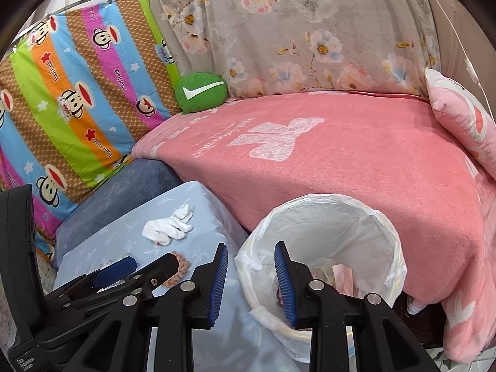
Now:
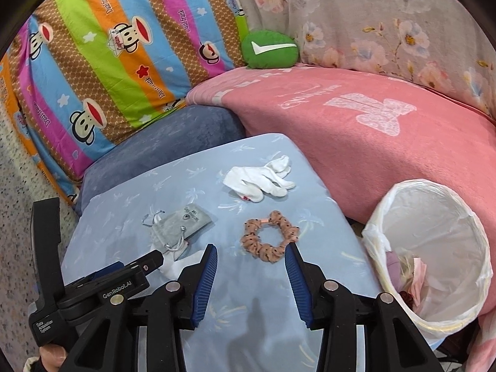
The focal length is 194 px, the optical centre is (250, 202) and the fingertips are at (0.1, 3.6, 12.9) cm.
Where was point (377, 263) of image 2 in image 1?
[242, 283]
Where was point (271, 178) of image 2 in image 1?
[175, 225]
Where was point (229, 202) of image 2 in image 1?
[150, 248]
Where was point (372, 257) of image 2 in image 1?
[239, 278]
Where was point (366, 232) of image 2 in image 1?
[236, 258]
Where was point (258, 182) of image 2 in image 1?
[165, 230]
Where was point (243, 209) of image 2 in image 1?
[158, 252]
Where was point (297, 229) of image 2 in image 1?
[187, 262]
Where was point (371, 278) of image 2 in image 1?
[240, 295]
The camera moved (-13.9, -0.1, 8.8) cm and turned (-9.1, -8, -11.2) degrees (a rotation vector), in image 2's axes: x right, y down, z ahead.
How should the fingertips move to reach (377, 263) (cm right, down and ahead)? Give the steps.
Same point in image 1: (242, 283)
Lens distortion: too large to triangulate
Depth: about 18.2 cm
Right of the camera: about 14.6 cm
Down from the camera: about 7.0 cm
Offset = (right, down, depth) - fingertips = (14.6, 7.0, 18.2) - (0.1, 3.6, 12.9) = (14.5, 3.4, 5.3) cm
Between the fingers? no
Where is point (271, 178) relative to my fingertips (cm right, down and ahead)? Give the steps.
Same point in image 1: (175, 225)
Lens distortion: too large to triangulate
Depth: about 31.8 cm
Right of the camera = (x - centre x) * depth / focal length = (271 - 250) * 31.8 / 194 = 3.4 cm
Down from the camera = (y - centre y) * depth / focal length = (178 - 202) * 31.8 / 194 = -3.9 cm
Offset = (right, down, depth) - fingertips = (3.4, -3.9, 31.8) - (0.1, 3.6, 12.9) = (3.3, -7.5, 18.9) cm
Between the fingers? no
